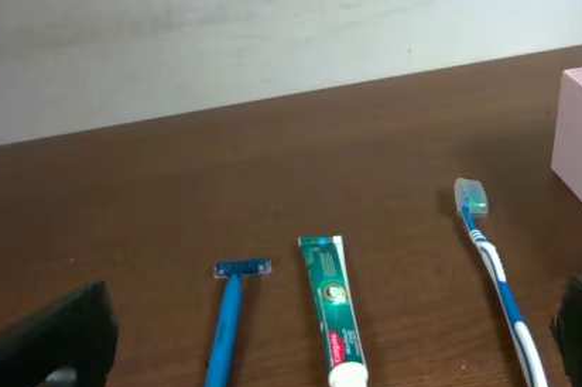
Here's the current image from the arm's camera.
Question: What's the lateral misalignment of the small blue razor at 230,271 relative to the jaws in inches? Format: JSON Count right as positive.
Answer: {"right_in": -3.2}

